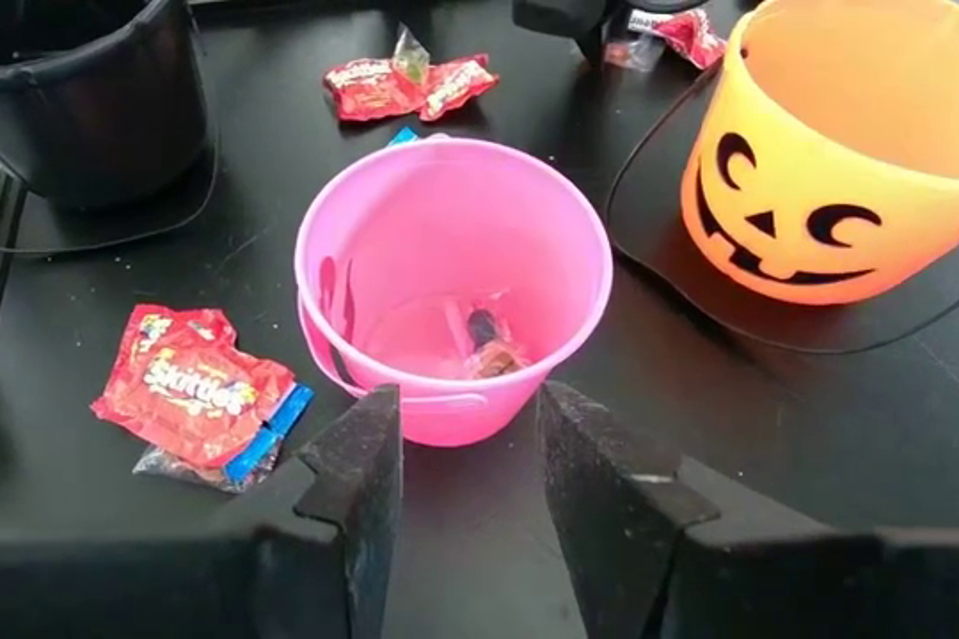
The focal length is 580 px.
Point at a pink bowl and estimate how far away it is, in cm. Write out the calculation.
Position in the image: (329, 231)
Opposite edges: (340, 386), (546, 166)
Size in the image = √((546 − 340)² + (386 − 166)²) = 301 px
Real size ≈ 15.3 cm
Distance from the camera = focal length × real size ÷ size in the image = 580 × 15.3 ÷ 301 = 29.5 cm
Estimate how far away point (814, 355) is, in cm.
36.6
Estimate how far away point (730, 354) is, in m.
0.367
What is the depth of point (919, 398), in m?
0.350
